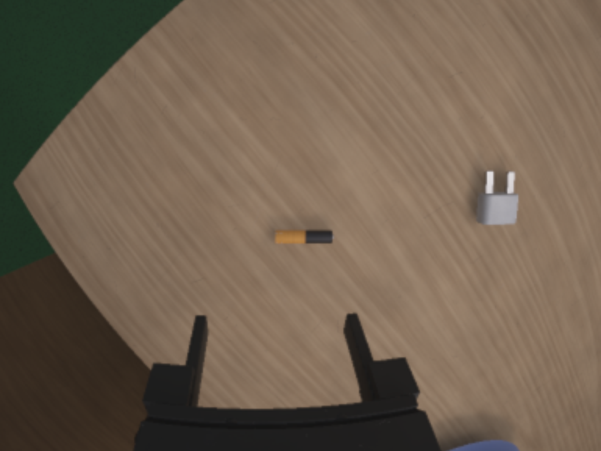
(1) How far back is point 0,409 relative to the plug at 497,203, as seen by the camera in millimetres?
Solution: 105
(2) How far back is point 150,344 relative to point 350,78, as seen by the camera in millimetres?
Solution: 55
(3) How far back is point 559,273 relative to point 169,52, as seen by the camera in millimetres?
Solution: 43
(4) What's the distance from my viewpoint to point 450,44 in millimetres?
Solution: 241
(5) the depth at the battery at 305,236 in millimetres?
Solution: 267
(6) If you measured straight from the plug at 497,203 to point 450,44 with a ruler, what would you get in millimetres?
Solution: 134
